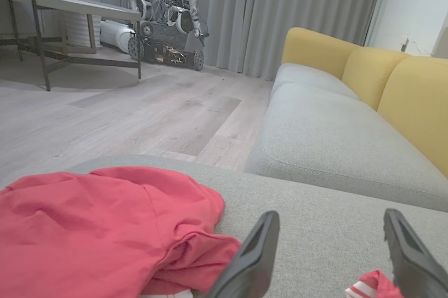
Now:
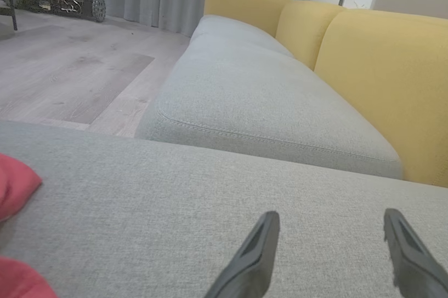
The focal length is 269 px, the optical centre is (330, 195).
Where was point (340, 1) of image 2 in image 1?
[403, 47]
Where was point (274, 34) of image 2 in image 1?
[341, 78]
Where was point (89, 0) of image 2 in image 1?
[192, 53]
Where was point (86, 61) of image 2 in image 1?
[191, 104]
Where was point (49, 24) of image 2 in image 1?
[162, 73]
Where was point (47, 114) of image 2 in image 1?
[166, 147]
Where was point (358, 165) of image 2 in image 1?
[418, 200]
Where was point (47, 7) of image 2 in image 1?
[161, 59]
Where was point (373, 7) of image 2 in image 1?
[435, 52]
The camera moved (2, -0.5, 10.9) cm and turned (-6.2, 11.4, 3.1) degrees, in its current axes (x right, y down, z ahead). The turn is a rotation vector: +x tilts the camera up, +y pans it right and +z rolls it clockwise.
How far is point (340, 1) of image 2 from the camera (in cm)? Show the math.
Match in image 1: (403, 47)
Lens distortion: small
Without the rotation = (403, 47) rotated by (6.2, -11.4, -3.1) degrees = (342, 10)
Parallax in y = 10 - 1 = 9 px, too small to triangulate
Estimated depth ≈ 195.9 cm
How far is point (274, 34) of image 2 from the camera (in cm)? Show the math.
Match in image 1: (341, 78)
Lens distortion: small
Without the rotation = (341, 78) rotated by (6.2, -11.4, -3.1) degrees = (278, 40)
Parallax in y = 40 - 34 = 6 px, too small to triangulate
Estimated depth ≈ 232.4 cm
